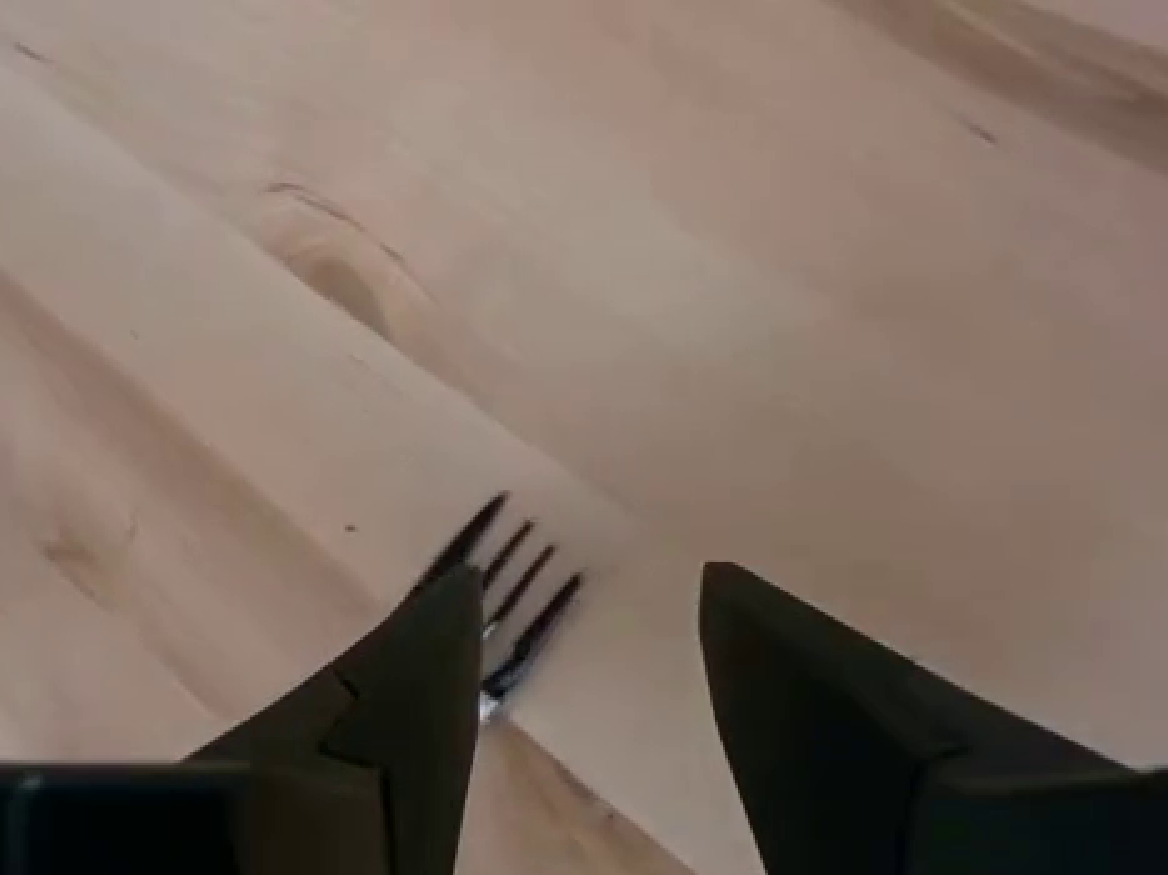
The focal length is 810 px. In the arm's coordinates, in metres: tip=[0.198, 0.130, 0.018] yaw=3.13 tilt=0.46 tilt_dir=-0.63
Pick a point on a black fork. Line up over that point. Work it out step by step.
Black fork: at (533, 641)
Spot straight below the gripper: (651, 552)
Error right in the picture ≈ -0.021 m
Error up in the picture ≈ -0.017 m
Picture right, in the arm's axes = (cos(yaw), sin(yaw)) = (cos(3.13), sin(3.13)) = (-1.000, 0.012)
Picture up, in the arm's axes = (-sin(yaw), cos(yaw)) = (-0.012, -1.000)
Move = error right × picture right + error up × picture up = -0.021 × (-1.000, 0.012) + (-0.017) × (-0.012, -1.000) = (0.021, 0.017) m
New position = tip + move = (0.198, 0.130) + (0.021, 0.017) = (0.219, 0.147) m
Distance to move = √(0.021² + 0.017²) = 0.027 m
Lined up to begin with (within 0.02 m)? 0.027 ≥ 0.02, so no
